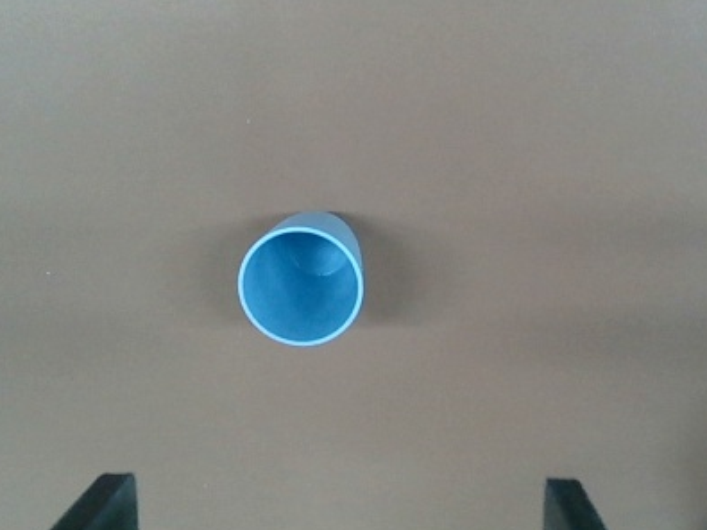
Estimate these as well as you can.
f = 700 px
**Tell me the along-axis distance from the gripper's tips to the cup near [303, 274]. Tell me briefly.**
Approx. 37.1 cm.

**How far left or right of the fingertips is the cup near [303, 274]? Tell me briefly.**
Should be 5.4 cm left.

